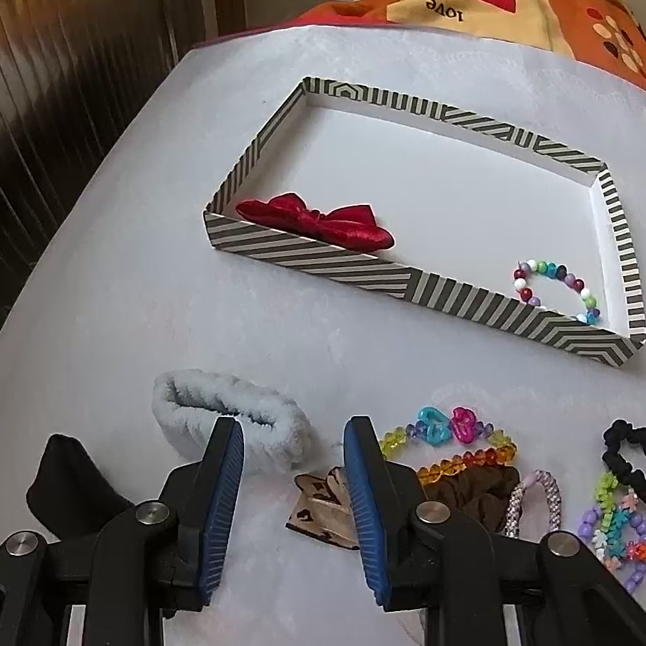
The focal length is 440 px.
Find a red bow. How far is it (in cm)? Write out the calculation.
Pixel: (351, 226)
Edges: (236, 207), (389, 232)
Apparent size = sqrt((389 - 236)^2 + (232 - 207)^2) = 155 px
Real size: about 10.6 cm
Distance = focal length * real size / apparent size = 440 * 10.6 / 155 = 30.1 cm
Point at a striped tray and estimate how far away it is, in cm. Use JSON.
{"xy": [237, 236], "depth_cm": 29.8}
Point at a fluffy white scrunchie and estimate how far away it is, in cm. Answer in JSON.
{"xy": [189, 400], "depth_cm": 21.6}
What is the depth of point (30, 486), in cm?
22.1
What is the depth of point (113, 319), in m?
0.286
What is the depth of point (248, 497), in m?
0.225
